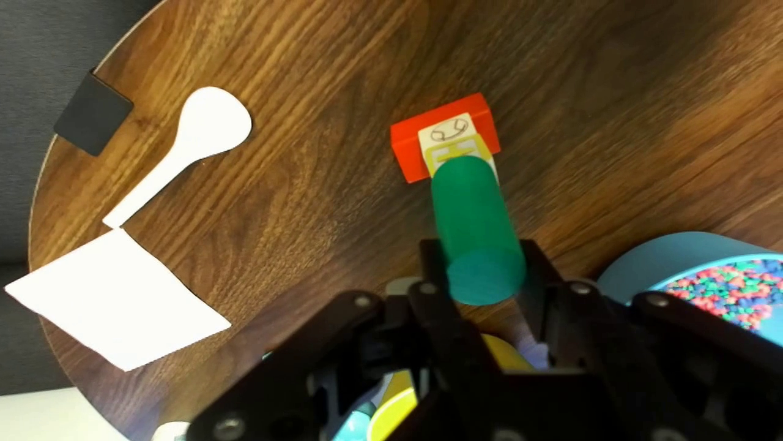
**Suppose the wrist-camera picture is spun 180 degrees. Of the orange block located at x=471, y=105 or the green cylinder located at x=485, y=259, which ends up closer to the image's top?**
the green cylinder

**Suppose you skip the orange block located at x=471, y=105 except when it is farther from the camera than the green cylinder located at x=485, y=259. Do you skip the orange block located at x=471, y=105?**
no

